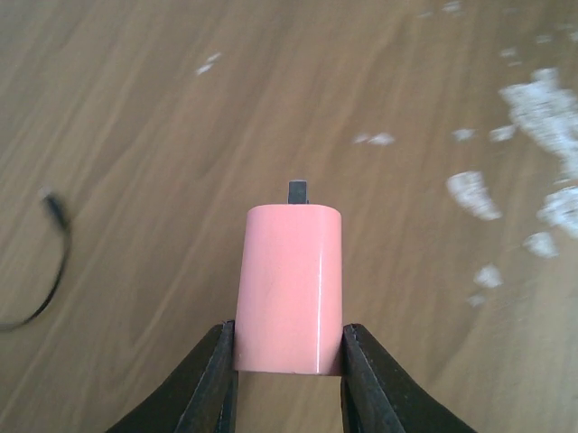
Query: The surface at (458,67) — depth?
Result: The camera is 7.4 in from the surface at (458,67).
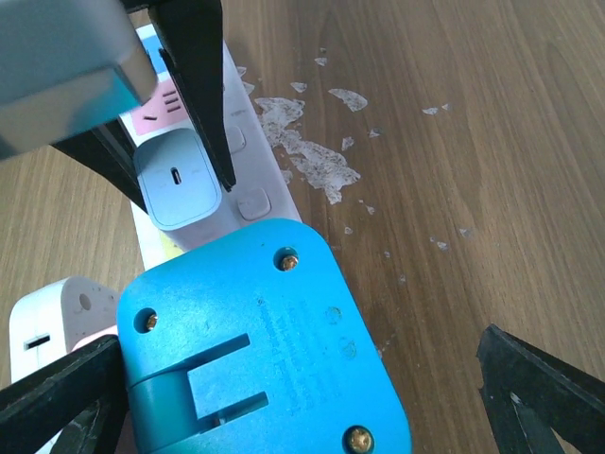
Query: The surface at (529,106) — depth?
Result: The camera is 9.1 in from the surface at (529,106).
